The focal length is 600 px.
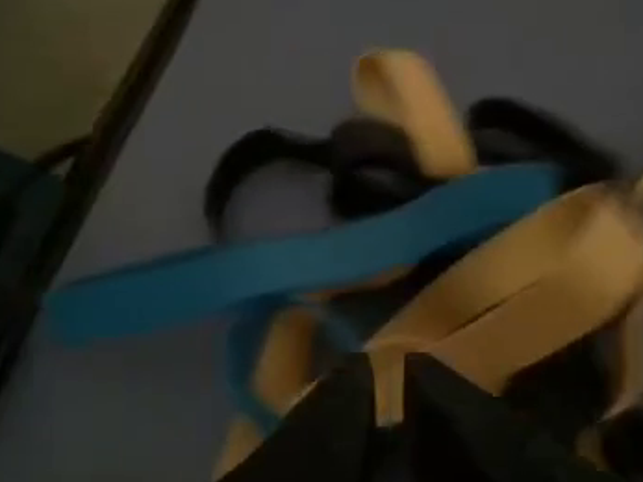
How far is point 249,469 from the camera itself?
0.063m

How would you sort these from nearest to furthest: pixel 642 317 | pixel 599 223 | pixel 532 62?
pixel 599 223
pixel 642 317
pixel 532 62

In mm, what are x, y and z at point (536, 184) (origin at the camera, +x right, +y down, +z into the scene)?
(61, -16, 171)

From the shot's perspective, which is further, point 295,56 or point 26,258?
point 295,56

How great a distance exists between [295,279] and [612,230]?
84 millimetres

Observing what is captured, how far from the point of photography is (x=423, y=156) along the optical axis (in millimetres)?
204

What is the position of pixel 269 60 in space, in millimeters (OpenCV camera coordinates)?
(-22, -77, 262)

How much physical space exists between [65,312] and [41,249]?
0.195 ft

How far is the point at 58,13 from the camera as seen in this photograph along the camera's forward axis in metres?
1.649

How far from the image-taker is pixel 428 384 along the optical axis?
8.9cm

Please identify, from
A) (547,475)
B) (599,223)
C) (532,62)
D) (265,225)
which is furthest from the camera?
(532,62)

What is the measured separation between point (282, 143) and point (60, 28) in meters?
1.625

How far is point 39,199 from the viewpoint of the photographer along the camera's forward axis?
0.235 metres

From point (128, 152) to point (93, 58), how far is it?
4.718 feet

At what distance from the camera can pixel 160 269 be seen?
177 mm

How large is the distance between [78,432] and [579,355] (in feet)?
0.510

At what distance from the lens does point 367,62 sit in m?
0.229

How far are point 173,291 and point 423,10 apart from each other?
0.551ft

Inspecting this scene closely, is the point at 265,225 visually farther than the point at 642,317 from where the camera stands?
Yes

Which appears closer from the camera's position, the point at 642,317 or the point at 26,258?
the point at 642,317

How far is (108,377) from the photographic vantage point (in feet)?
0.657

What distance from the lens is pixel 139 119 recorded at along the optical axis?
0.257m

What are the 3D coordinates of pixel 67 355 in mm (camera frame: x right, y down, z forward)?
(-87, 39, 207)
